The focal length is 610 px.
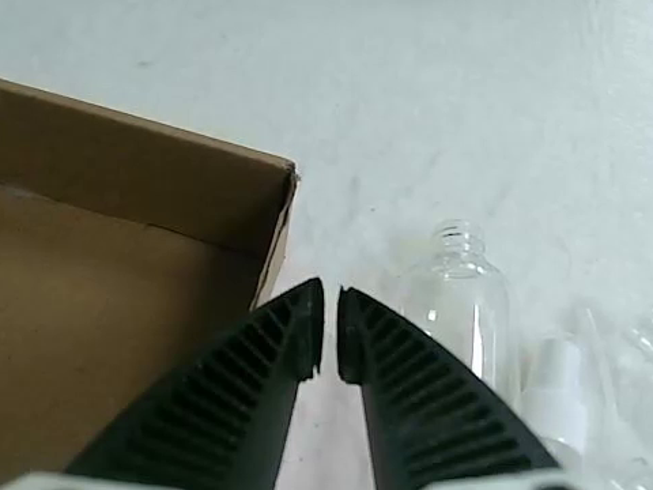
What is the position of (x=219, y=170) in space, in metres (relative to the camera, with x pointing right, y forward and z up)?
(-0.034, 0.198, 0.024)

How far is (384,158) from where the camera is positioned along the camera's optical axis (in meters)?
0.28

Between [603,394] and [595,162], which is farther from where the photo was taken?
[595,162]

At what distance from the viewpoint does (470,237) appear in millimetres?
255

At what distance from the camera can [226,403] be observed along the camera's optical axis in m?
0.10

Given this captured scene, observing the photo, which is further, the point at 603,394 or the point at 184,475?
the point at 603,394

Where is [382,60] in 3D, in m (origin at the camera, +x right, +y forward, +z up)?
(0.029, 0.317, 0.096)

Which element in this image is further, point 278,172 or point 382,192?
point 382,192

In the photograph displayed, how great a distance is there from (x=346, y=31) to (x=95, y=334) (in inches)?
8.07

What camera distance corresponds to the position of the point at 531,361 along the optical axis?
8.79 inches

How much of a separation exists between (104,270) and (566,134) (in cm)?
22.3

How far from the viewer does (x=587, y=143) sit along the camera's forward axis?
0.30m

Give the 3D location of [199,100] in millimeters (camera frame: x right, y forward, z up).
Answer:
(-58, 283, 66)

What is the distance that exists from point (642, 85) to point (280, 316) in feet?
0.96

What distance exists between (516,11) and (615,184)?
135 mm

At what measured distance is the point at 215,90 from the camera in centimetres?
28.8

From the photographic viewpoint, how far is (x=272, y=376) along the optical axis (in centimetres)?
10.8

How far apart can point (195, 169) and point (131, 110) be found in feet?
0.30

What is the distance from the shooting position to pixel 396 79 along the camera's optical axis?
12.17 inches

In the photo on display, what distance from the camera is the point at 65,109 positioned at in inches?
7.59

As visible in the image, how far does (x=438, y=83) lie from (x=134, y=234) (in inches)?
6.72

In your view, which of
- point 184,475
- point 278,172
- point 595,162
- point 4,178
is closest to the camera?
point 184,475

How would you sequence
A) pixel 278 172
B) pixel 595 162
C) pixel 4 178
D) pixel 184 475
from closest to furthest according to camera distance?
pixel 184 475
pixel 278 172
pixel 4 178
pixel 595 162
